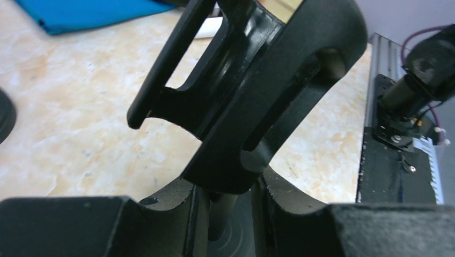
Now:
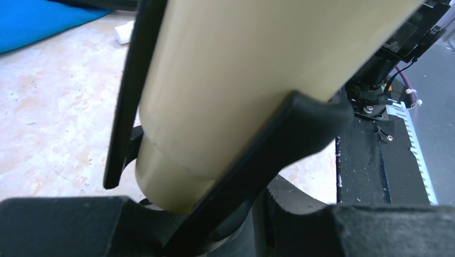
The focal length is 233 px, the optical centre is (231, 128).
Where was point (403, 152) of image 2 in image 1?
[423, 184]
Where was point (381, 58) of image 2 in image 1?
[415, 93]
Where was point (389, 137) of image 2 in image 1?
[411, 168]
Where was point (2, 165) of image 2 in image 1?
[79, 122]
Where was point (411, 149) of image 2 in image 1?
[431, 183]
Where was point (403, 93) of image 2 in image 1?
[431, 130]
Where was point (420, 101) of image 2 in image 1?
[447, 141]
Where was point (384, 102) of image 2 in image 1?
[412, 135]
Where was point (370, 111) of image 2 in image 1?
[397, 140]
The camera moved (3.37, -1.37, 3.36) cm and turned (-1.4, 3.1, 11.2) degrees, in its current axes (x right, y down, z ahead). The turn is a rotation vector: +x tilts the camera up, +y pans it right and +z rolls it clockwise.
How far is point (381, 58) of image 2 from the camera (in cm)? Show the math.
Same point in image 1: (415, 93)
Lens distortion: small
Corrected for the turn = (415, 93) rotated by (1.4, -3.1, -11.2) degrees = (386, 56)
Parallax in x = 386 − 381 = 5 px, too small to triangulate
Depth by eye ≈ 35.2 cm
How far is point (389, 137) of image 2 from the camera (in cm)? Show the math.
Same point in image 1: (411, 168)
Lens distortion: small
Corrected for the turn = (411, 168) rotated by (1.4, -3.1, -11.2) degrees = (395, 128)
Parallax in y = 128 − 137 = -9 px, too small to triangulate
Depth by eye ≈ 33.8 cm
